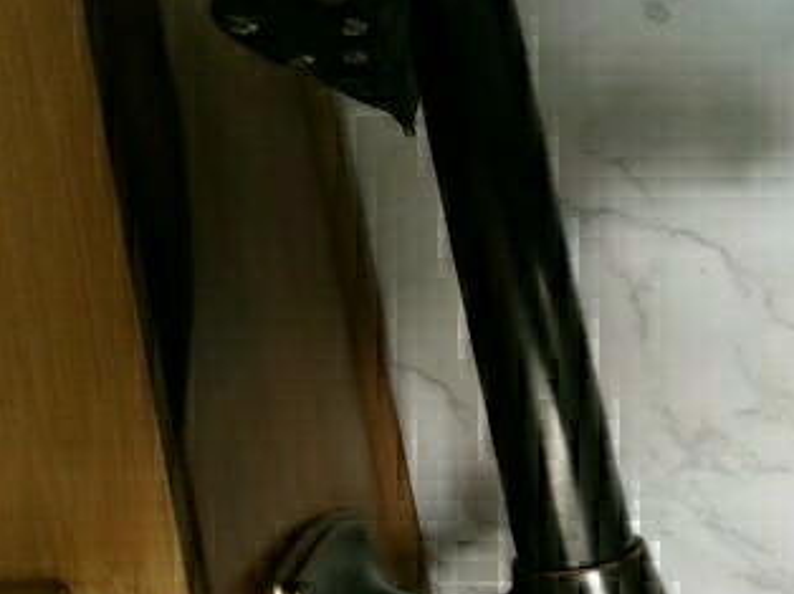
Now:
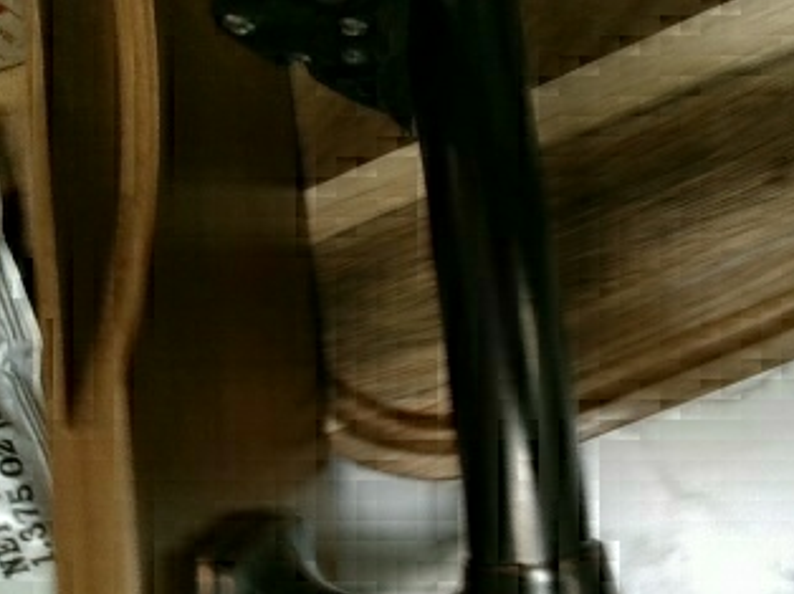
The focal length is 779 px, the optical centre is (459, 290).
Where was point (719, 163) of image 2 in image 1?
out of view
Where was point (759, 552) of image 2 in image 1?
out of view
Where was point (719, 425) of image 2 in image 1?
out of view
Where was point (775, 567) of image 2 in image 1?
out of view
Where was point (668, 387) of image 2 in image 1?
out of view
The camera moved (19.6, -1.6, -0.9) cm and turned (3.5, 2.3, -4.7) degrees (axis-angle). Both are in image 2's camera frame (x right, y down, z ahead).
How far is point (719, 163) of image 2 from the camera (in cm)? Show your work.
In image 1: out of view, so can't triangulate
Estimated depth ≈ 19.7 cm
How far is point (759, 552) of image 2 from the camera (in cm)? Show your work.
In image 1: out of view, so can't triangulate
Estimated depth ≈ 19.7 cm
